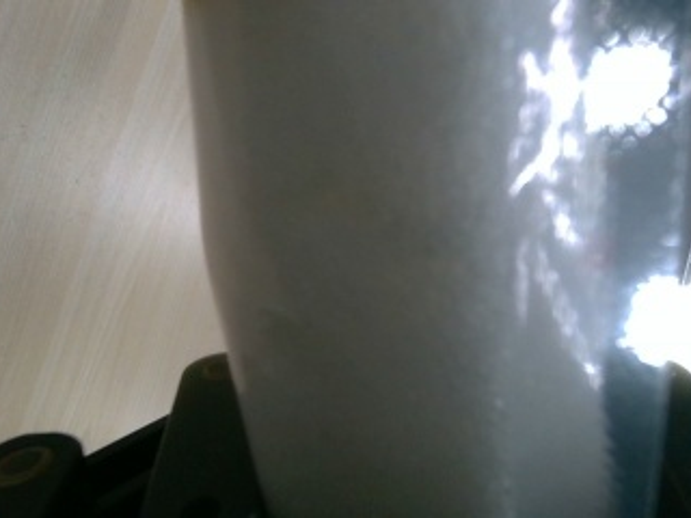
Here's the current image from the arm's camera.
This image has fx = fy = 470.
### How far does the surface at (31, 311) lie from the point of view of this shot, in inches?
Approximately 8.7 in.

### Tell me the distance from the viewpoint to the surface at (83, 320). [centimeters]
Approximately 26.8 cm.

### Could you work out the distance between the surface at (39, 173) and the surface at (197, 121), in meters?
Approximately 0.138 m.

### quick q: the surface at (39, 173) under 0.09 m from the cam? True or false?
False.

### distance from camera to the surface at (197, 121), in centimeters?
Approximately 32.2 cm.

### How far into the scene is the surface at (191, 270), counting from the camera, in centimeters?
Approximately 40.5 cm.

